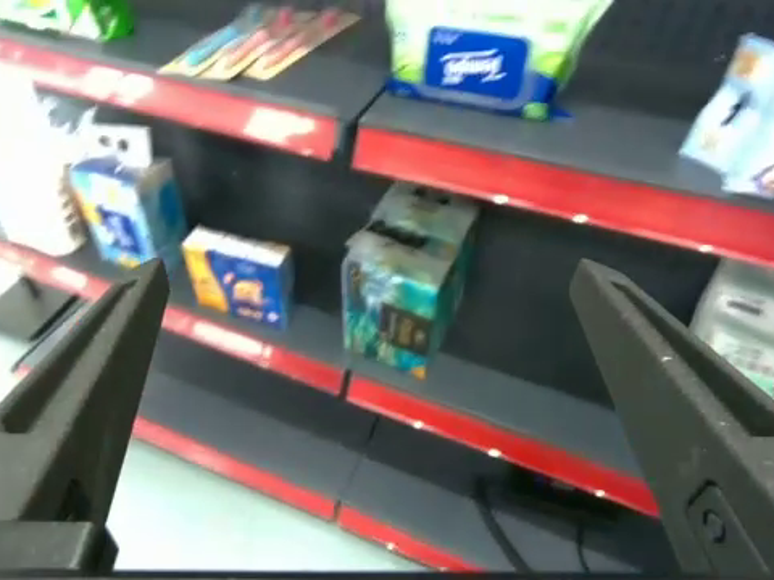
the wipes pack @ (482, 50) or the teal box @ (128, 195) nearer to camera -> The wipes pack.
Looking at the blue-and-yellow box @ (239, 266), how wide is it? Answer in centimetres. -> 15.6 centimeters.
